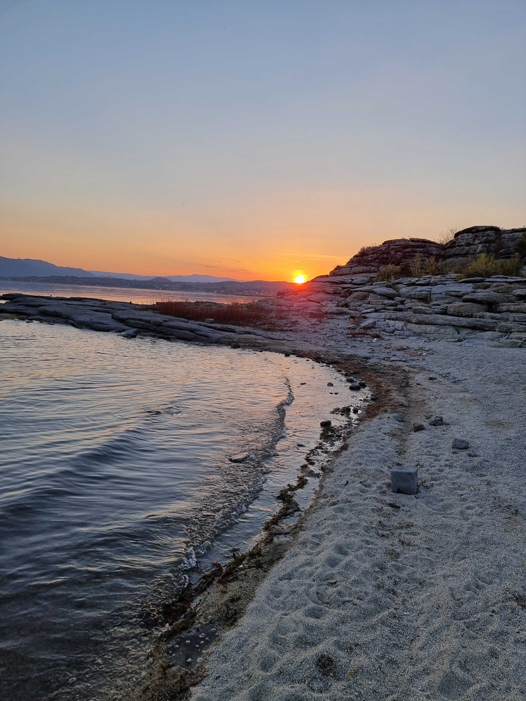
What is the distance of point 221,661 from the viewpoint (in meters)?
3.09

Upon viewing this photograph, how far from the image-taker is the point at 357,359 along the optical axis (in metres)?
17.7

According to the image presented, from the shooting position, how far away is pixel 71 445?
7.40m

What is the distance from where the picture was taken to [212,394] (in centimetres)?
1179

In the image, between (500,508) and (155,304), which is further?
(155,304)

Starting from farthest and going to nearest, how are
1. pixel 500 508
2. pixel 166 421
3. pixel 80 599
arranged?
pixel 166 421
pixel 500 508
pixel 80 599

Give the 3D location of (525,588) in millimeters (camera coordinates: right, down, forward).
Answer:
(2384, 2167, 3602)

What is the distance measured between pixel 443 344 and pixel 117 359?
14897 millimetres

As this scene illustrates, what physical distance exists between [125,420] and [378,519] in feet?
19.9

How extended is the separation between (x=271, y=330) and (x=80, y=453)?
19.4 m

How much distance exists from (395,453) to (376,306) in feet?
71.7

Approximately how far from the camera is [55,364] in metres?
14.3

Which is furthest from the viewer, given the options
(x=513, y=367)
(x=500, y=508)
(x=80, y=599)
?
(x=513, y=367)

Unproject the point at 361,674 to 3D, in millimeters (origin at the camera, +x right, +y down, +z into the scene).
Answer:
(699, 2290, 2797)

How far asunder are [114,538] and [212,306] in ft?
102

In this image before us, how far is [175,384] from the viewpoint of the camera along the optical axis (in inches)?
504

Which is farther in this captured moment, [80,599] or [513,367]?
[513,367]

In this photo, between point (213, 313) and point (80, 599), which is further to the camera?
point (213, 313)

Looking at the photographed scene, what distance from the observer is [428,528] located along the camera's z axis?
15.9 feet

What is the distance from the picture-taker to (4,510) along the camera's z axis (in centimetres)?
516

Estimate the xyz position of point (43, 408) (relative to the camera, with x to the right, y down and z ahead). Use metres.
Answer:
(-5.20, 1.38, 9.38)

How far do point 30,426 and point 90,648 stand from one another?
608cm

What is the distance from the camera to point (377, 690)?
2648mm
